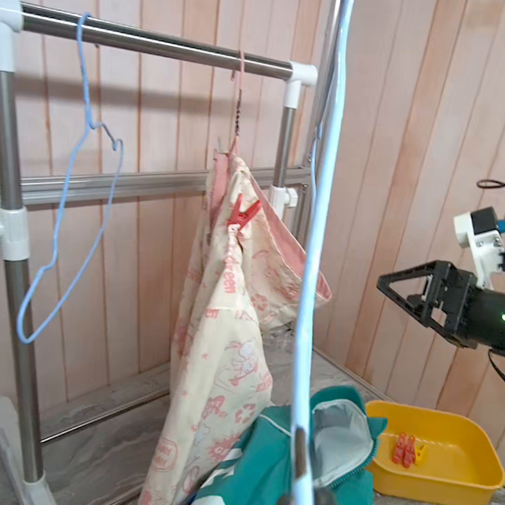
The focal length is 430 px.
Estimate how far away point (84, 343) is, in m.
0.775
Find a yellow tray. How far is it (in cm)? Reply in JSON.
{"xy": [463, 488], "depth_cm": 68.8}
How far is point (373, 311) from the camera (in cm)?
101.1
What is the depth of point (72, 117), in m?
0.640
